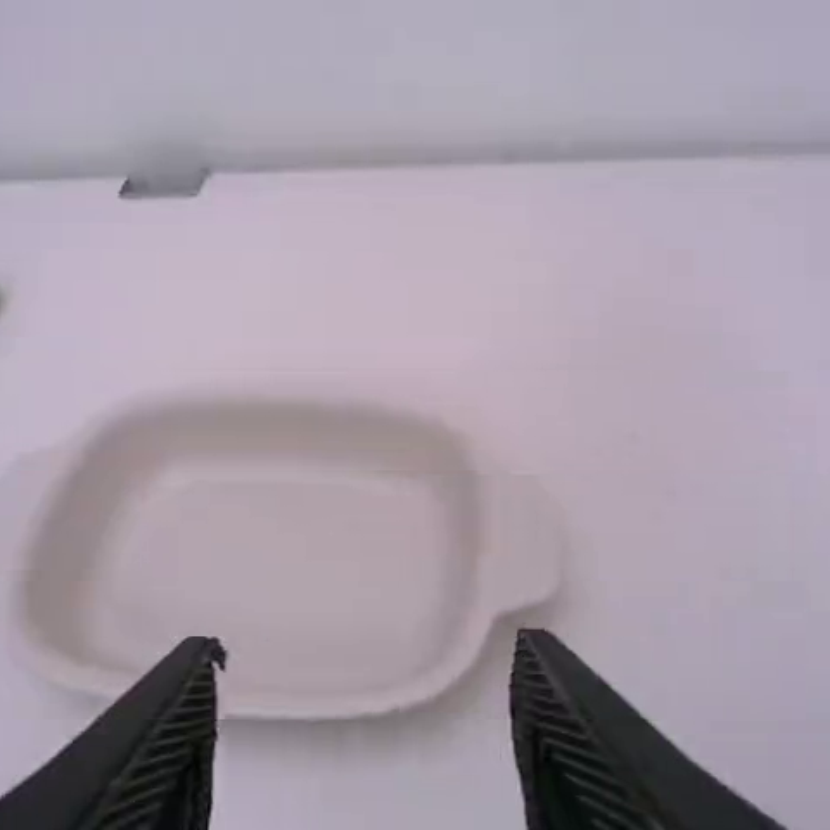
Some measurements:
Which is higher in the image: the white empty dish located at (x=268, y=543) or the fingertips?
the white empty dish located at (x=268, y=543)

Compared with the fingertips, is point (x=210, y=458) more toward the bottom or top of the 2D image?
top

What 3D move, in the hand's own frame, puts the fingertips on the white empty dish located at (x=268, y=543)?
1.8in left / 4.4in down / 7.3in forward

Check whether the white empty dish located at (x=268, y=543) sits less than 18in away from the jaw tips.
yes

